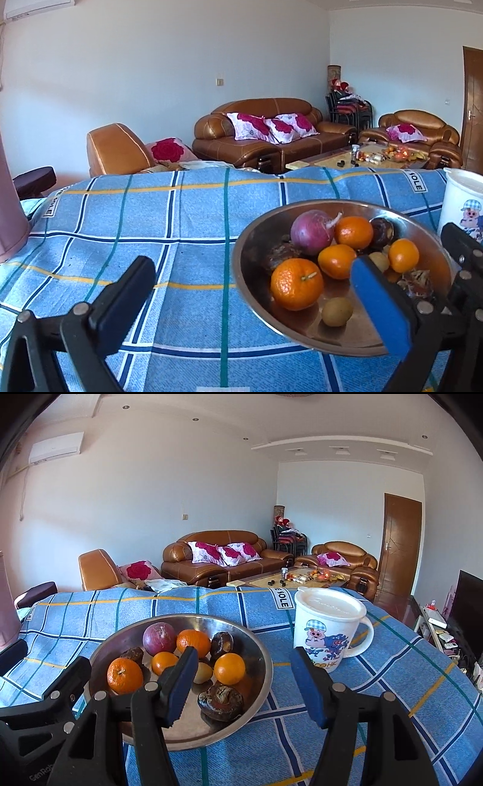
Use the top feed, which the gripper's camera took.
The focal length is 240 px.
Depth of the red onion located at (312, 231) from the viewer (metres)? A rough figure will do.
The camera is 0.24 metres from the red onion located at (312, 231).
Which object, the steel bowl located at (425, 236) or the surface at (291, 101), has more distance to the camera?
My answer is the surface at (291, 101).
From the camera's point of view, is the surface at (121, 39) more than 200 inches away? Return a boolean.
False
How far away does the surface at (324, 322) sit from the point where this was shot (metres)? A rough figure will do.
About 0.17 metres.
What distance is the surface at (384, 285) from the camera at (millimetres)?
I'd say 75 millimetres.
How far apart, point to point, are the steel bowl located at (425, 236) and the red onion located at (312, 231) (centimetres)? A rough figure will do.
Close to 14 centimetres.
